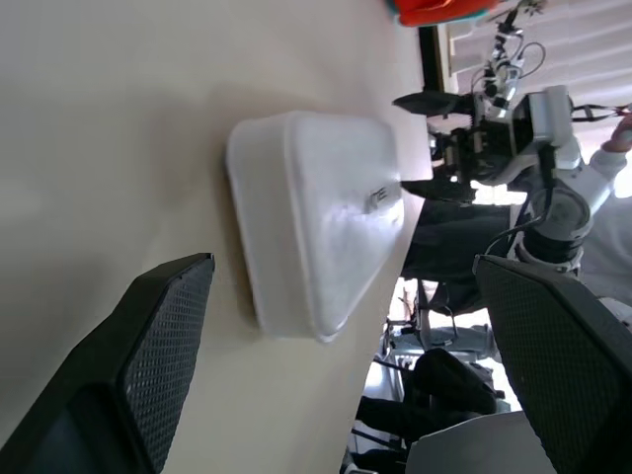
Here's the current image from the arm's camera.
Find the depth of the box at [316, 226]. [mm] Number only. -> 140
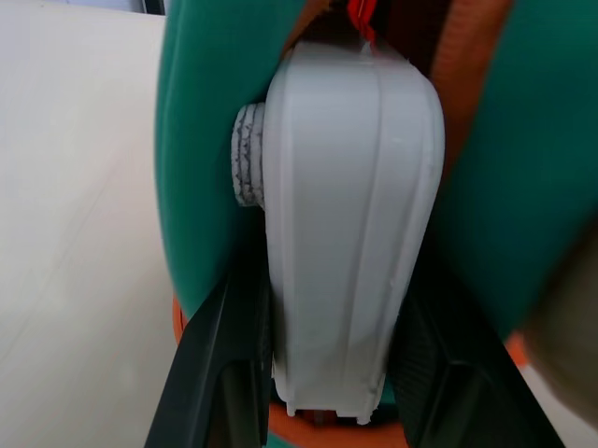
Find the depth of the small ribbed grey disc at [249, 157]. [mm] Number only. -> 61
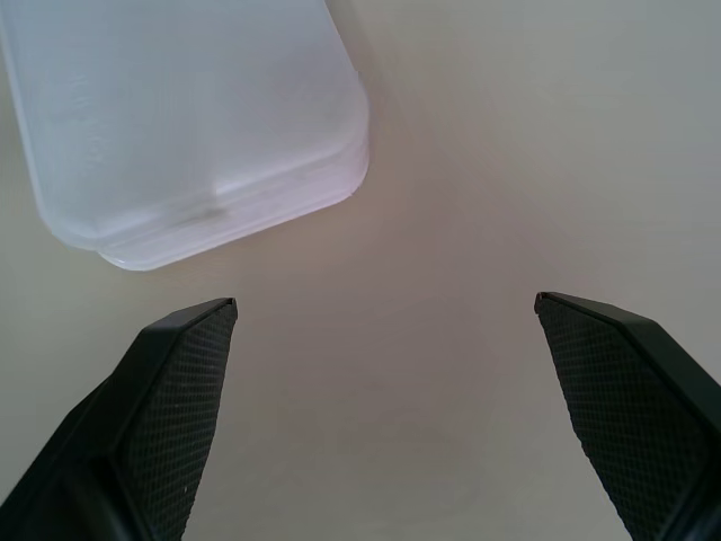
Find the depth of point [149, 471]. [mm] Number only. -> 61
